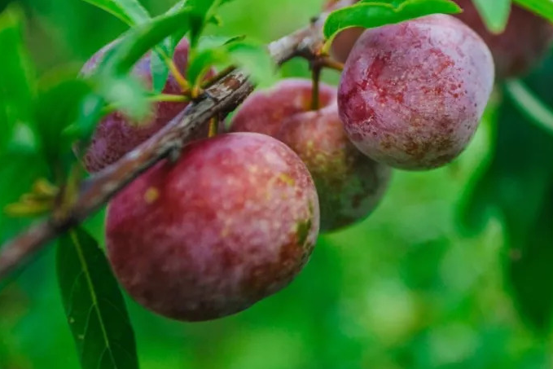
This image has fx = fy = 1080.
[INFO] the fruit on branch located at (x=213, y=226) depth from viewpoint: 0.228 m
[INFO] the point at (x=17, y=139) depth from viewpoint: 0.225 m
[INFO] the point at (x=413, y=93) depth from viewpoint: 0.245 m
